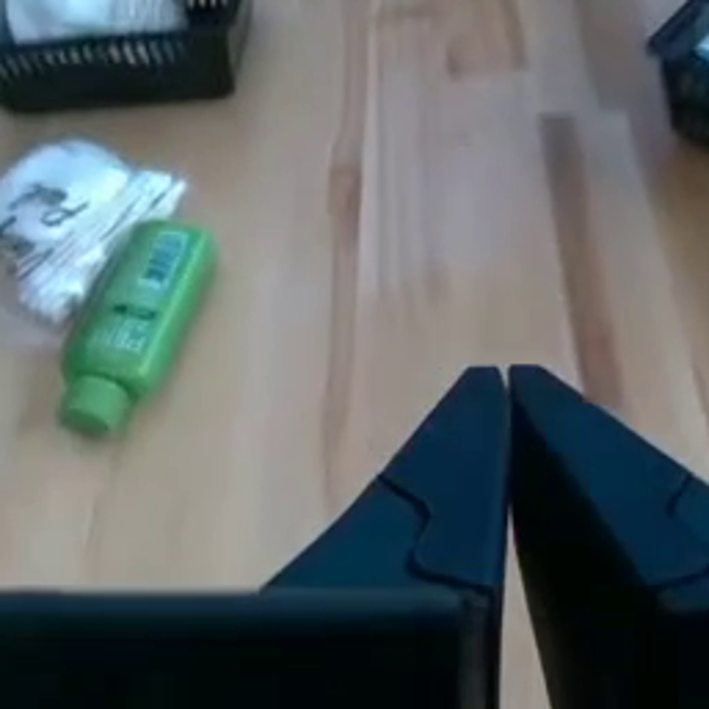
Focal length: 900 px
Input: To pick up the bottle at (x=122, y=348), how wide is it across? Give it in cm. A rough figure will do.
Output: 4 centimetres
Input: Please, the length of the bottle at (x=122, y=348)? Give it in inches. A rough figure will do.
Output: 4 inches
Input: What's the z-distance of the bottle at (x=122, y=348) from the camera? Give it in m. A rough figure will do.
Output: 0.34 metres
